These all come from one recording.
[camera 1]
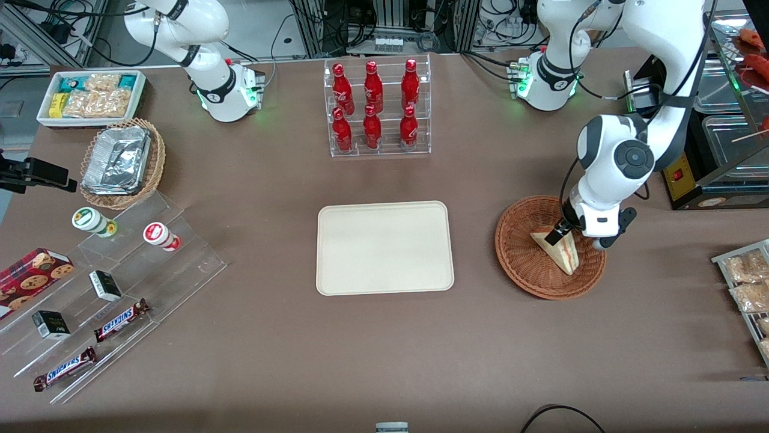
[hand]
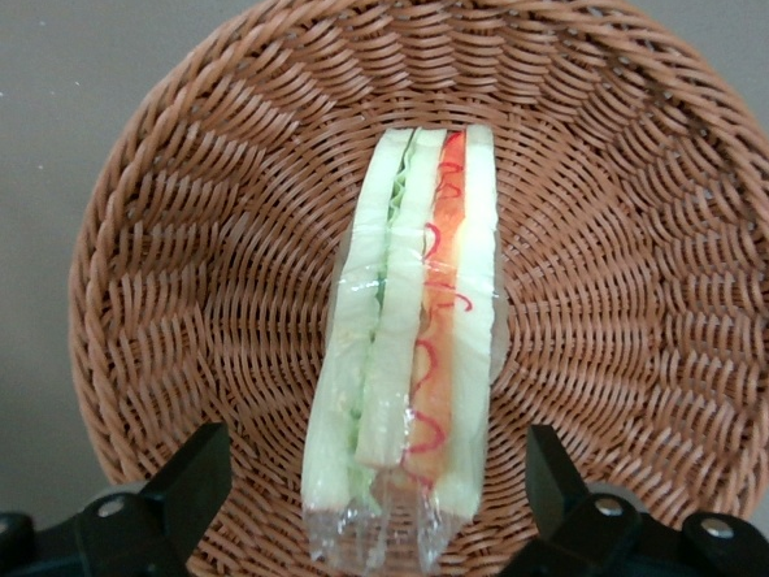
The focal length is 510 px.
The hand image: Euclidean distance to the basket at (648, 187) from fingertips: 15.6cm.
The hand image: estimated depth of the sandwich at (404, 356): 14.3cm.
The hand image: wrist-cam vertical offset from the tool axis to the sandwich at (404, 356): 3.1cm up.
